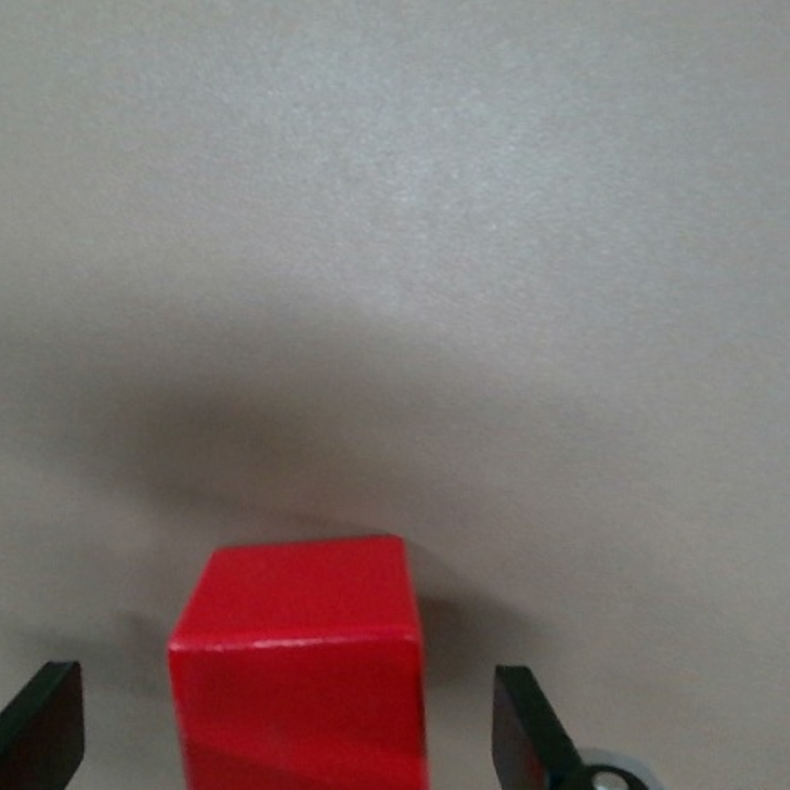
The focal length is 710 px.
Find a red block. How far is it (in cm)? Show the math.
Pixel: (298, 635)
Endpoints: (176, 703), (420, 685)
Apparent span = sqrt((420 - 176)**2 + (703 - 685)**2) = 245 px
True span ~ 4.6 cm
Distance = focal length * true span / apparent span = 710 * 4.6 / 245 = 13.3 cm
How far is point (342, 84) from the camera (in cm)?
15.5
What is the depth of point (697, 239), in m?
0.161
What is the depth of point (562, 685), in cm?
18.6
